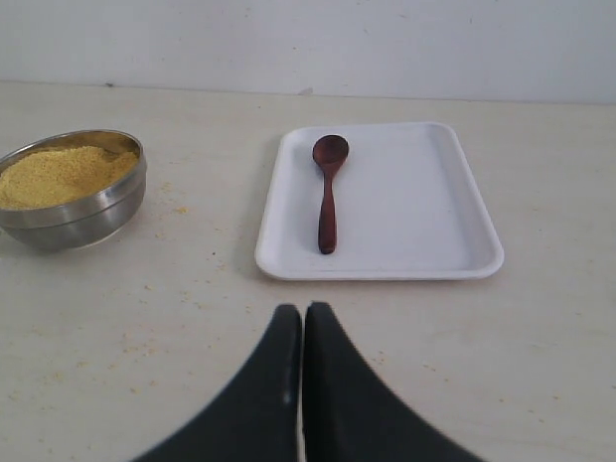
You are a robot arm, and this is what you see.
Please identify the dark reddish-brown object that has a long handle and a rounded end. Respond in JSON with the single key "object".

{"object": "spoon"}

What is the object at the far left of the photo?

It is a round metal bowl holding a yellow, grainy substance.

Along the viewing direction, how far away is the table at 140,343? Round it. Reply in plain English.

I'd say 35 cm.

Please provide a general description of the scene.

The photo shows a light-coloured tabletop against a pale wall, with a metal bowl of yellow, grainy material on the left. Further to the right is a white tray with a dark spoon lying in it. A dark, narrow part, apparently belonging to the gripper, extends up from the bottom edge of the view.

